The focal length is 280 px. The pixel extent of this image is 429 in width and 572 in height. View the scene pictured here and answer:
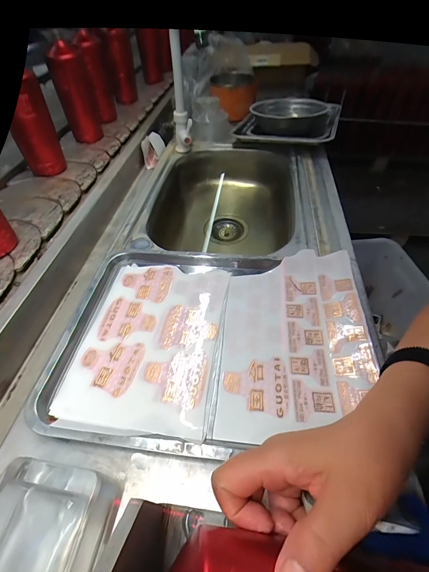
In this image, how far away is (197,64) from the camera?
0.843 m

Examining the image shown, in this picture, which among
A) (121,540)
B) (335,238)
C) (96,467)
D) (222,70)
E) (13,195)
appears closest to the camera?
(121,540)

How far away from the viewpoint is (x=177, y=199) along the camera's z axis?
0.838 metres

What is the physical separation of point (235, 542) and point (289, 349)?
22.8cm

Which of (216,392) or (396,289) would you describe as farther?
(396,289)

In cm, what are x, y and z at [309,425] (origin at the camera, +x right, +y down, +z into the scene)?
(10.1, 14.7, 29.9)

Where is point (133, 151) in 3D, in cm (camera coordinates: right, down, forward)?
(-20.9, -34.7, 72.8)

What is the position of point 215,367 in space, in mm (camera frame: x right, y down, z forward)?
(1, 101, 352)

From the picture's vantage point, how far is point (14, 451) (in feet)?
1.022

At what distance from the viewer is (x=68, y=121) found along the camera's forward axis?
2.376ft

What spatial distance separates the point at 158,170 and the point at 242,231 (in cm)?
27.2

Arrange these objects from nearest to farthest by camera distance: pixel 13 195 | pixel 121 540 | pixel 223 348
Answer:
pixel 121 540 → pixel 223 348 → pixel 13 195

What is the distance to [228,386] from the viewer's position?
13.14 inches

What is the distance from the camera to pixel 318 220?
1.823 ft

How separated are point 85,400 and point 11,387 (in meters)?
0.135

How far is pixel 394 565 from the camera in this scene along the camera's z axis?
0.174 metres

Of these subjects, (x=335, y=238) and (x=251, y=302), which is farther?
(x=335, y=238)

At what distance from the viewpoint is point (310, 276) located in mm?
437

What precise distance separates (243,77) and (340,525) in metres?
1.222

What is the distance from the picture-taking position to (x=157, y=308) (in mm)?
414

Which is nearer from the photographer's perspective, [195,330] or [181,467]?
[181,467]

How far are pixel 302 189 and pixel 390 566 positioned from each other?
0.601 m

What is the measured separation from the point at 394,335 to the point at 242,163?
0.978 meters
